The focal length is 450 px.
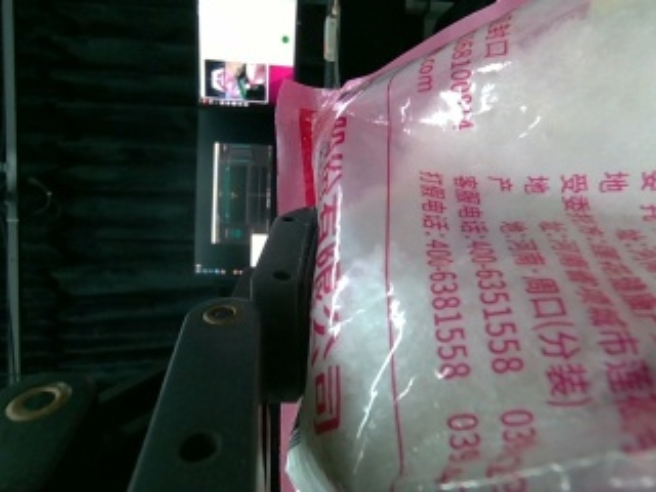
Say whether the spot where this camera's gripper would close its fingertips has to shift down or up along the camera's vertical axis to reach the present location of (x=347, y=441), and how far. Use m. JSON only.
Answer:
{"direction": "down", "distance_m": 0.029}

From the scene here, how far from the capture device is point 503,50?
13.0 cm

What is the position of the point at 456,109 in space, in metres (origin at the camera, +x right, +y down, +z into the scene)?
(0.039, -0.042, 0.134)

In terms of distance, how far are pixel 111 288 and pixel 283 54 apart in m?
1.594

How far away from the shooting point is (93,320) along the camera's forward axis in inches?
101.61

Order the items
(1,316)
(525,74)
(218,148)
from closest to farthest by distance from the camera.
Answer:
1. (525,74)
2. (218,148)
3. (1,316)

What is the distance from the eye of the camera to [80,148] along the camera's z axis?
2515mm

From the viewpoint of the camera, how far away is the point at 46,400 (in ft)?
0.204

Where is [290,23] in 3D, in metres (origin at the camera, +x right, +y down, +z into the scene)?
(-0.183, -1.090, 2.187)

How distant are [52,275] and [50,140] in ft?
2.440

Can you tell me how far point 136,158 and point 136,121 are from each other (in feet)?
0.669

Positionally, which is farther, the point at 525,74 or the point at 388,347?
the point at 525,74

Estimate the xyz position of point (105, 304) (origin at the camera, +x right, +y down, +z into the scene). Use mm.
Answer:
(-1253, 331, 2579)

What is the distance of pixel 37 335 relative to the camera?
101.01 inches

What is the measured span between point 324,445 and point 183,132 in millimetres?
2693

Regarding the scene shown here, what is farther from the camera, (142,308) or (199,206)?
(142,308)

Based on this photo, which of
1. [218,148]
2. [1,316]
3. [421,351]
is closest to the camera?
[421,351]

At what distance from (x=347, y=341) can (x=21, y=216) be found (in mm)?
2962

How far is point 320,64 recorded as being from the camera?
2.210 meters

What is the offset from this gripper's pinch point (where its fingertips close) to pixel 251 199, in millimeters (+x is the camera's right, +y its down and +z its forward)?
(-375, -220, 2018)

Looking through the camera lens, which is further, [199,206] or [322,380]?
[199,206]

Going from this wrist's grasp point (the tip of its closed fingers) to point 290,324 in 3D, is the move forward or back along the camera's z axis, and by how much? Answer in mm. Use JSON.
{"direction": "back", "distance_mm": 30}

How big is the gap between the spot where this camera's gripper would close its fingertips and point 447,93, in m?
0.059

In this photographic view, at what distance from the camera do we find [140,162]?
100.18 inches

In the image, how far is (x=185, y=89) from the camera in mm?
2535

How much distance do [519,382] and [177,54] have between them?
282.0 centimetres

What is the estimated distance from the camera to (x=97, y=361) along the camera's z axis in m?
2.604
